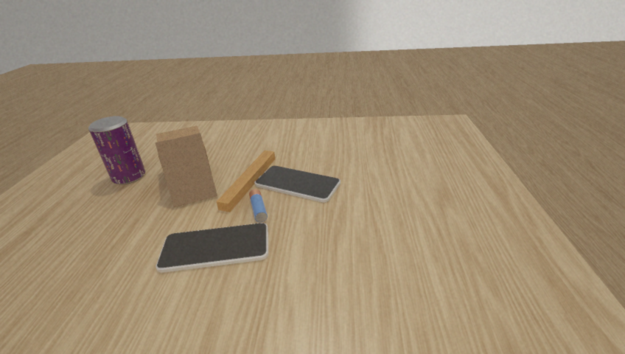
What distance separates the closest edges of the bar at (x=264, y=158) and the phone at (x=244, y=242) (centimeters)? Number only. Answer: 4.6
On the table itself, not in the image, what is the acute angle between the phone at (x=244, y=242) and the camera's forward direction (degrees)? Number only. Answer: 85
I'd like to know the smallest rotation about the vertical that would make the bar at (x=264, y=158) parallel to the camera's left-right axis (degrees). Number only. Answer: 71
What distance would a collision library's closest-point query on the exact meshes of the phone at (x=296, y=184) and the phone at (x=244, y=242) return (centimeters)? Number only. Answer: 9.0
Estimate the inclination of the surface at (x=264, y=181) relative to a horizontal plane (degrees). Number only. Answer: 1
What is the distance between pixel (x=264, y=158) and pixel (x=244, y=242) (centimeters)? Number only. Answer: 23.4
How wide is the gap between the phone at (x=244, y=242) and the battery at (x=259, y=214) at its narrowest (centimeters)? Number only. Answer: 0.8
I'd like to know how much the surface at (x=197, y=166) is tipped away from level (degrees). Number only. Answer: 63
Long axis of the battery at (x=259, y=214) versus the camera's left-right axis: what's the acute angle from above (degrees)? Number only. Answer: 73
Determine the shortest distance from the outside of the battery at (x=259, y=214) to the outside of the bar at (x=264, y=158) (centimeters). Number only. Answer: 1.6
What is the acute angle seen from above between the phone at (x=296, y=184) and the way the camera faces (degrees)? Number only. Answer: 63
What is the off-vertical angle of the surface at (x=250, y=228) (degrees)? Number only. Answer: 90
